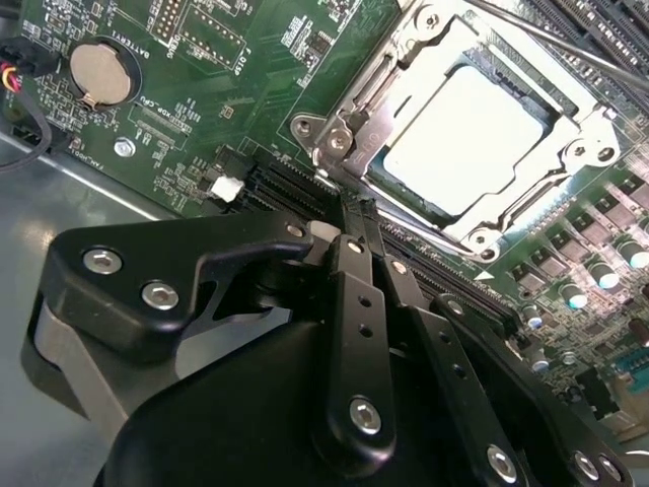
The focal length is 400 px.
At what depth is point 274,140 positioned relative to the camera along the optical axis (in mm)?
149

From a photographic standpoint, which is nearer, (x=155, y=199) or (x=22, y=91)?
(x=22, y=91)

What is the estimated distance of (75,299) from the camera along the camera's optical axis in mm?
66

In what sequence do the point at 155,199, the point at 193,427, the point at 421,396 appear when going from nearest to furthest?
the point at 193,427, the point at 421,396, the point at 155,199

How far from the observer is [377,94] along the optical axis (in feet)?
0.431

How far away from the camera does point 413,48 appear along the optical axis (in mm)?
123

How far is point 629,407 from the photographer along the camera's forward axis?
0.195 metres

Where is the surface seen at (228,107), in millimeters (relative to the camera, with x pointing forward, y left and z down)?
(143, 33, -48)

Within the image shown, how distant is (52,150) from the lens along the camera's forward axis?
14.4 centimetres

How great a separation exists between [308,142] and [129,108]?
0.217 ft

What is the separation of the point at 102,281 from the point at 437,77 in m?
0.110

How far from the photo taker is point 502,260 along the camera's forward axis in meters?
0.173

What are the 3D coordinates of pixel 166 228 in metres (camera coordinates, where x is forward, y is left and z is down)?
(0.087, 0.034, -0.003)

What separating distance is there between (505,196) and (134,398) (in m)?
0.137

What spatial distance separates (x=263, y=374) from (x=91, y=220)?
111mm

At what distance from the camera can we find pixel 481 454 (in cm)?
6.4

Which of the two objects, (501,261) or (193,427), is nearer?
(193,427)
